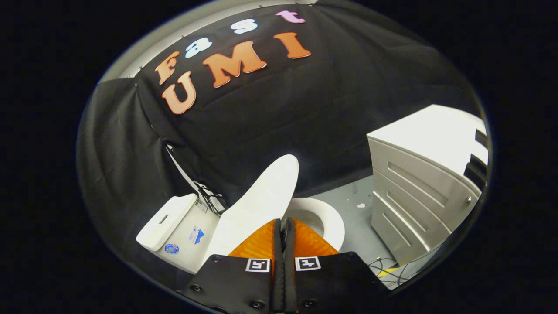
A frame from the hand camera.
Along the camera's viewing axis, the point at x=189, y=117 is 0.876 m out.
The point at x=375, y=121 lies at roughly 0.864 m from the camera.
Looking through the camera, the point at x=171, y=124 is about 0.899 m away.
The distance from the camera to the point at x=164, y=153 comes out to 0.935 m.
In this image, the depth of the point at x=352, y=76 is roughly 0.713 m.
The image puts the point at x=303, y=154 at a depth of 1.014 m.
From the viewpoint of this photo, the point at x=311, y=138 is 0.954 m away.
